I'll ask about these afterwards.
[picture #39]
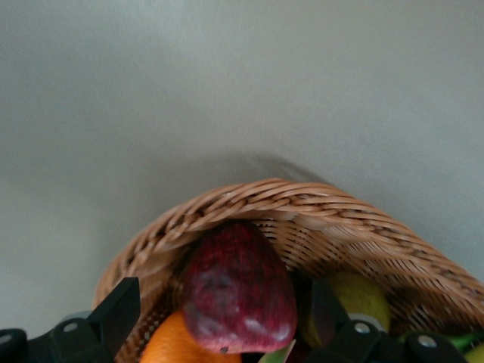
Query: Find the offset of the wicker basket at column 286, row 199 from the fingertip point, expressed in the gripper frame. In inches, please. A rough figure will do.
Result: About 1in right, 2in up and 0in forward.
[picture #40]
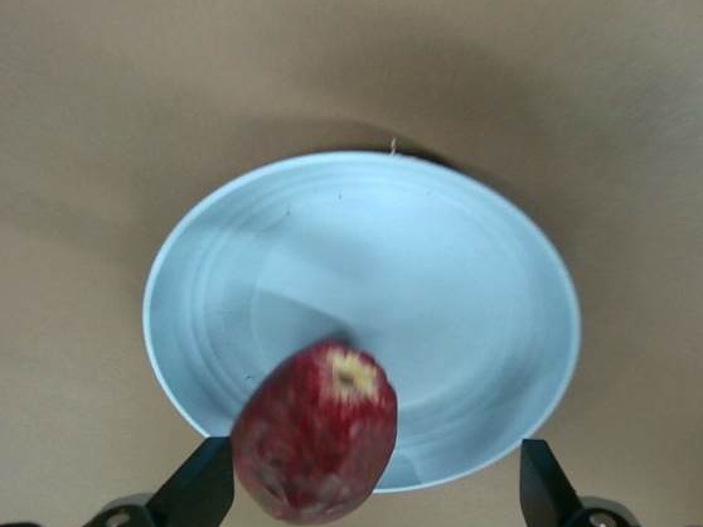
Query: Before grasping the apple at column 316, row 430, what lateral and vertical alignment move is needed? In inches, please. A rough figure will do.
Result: 1in left and 0in up, then it's aligned.
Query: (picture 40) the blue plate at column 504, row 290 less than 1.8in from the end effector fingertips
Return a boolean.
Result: false
